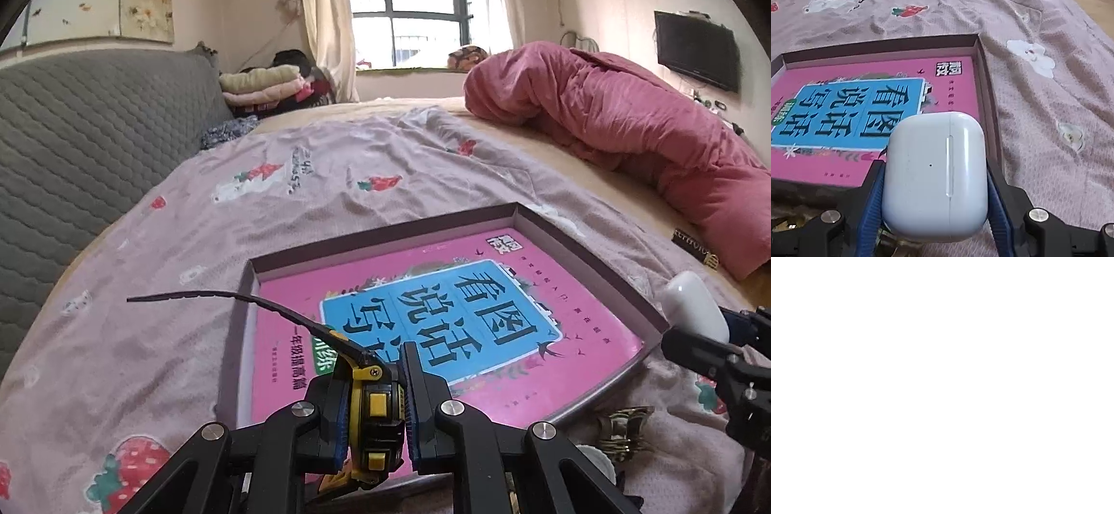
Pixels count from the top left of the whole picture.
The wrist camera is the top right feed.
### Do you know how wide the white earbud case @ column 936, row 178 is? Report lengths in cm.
It measures about 4.1 centimetres.

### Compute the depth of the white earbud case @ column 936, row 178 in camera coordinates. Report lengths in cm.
9.6 centimetres or so.

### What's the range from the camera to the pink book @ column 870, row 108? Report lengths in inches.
10.5 inches.

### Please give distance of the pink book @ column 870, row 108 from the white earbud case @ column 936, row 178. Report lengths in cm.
Approximately 18.5 centimetres.

